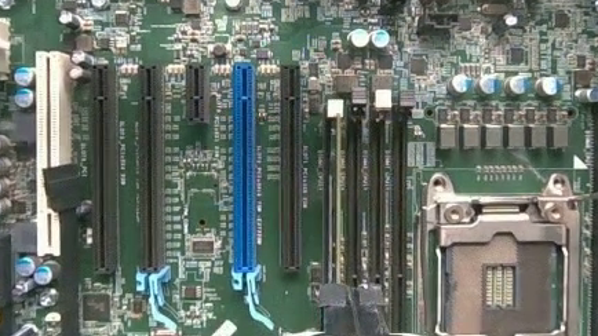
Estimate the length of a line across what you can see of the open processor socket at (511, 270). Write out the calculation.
Physical size ≈ 6.7 cm
Opposite edges: (440, 272), (579, 270)
Size in the image = √((579 − 440)² + (272 − 270)²) = 139 px
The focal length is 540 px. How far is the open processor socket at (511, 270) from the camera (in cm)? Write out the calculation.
Depth = focal length × physical size ÷ size in the image = 540 × 6.7 ÷ 139 = 26.0 cm
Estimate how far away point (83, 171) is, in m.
0.24
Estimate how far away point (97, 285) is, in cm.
24.4
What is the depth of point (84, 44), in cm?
24.1
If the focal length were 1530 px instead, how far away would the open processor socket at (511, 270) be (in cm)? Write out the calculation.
Depth = focal length × physical size ÷ size in the image = 1530 × 6.7 ÷ 139 = 73.7 cm
